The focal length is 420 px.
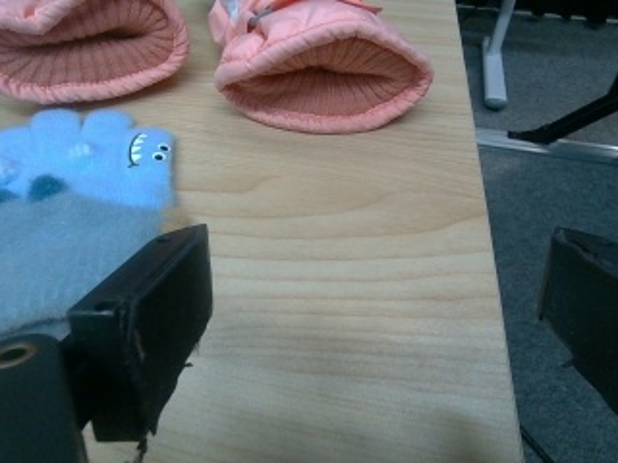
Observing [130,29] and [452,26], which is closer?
[130,29]

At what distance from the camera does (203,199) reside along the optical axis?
17.5 centimetres

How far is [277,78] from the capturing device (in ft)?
0.663

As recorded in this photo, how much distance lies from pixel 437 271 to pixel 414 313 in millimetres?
21

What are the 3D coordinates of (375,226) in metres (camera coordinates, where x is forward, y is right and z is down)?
(0.163, 0.026, -0.002)

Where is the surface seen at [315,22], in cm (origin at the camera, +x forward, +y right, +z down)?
(17.7, 0.3, -8.9)

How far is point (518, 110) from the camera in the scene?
4.301 feet

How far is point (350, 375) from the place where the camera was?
12.3cm

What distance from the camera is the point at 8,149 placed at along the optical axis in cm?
19.0

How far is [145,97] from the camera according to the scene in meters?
0.230

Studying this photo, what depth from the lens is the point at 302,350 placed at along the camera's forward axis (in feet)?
0.422

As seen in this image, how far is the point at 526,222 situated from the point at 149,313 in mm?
1068

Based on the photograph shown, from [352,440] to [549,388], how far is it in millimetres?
773

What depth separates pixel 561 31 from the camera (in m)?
1.749

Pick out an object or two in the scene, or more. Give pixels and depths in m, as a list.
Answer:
- grey palm (53, 263): 0.132 m

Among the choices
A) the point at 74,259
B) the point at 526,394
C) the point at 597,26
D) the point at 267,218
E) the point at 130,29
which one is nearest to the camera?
the point at 74,259

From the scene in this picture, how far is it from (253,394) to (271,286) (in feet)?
0.122

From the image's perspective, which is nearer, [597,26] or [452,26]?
[452,26]
